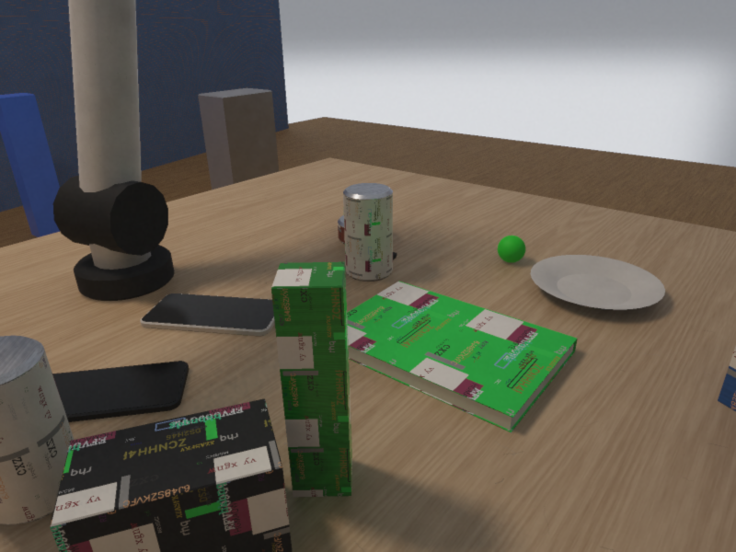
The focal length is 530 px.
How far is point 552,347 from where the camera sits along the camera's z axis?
54.4 centimetres

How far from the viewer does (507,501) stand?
392 millimetres

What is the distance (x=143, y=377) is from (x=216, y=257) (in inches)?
12.50

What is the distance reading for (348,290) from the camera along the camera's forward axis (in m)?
0.706

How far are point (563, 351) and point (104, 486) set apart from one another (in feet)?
1.378

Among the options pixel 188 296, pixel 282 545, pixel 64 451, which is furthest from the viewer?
pixel 188 296

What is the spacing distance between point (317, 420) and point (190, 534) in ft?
0.335

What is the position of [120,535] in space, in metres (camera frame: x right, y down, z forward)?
(-0.140, 0.147, 0.302)

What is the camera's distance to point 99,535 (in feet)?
0.975

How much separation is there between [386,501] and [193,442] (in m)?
0.149

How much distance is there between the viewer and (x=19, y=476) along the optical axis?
36.2 centimetres

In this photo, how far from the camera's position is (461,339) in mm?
560

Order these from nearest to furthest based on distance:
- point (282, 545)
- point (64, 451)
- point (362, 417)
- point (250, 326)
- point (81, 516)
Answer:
point (81, 516), point (282, 545), point (64, 451), point (362, 417), point (250, 326)

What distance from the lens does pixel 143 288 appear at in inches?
27.33

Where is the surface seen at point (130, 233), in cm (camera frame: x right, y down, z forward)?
(-29.8, -5.4, 66.7)

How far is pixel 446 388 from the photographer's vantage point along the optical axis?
1.597 ft

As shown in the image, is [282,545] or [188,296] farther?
[188,296]

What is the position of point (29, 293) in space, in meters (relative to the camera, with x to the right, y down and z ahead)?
(-0.451, 0.024, 0.711)

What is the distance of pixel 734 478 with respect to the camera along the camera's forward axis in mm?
408

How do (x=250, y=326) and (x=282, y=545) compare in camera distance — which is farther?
(x=250, y=326)

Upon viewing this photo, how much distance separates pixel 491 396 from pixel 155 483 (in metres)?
0.287

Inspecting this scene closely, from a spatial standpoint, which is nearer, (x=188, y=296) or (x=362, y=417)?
(x=362, y=417)

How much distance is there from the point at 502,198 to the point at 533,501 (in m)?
0.756
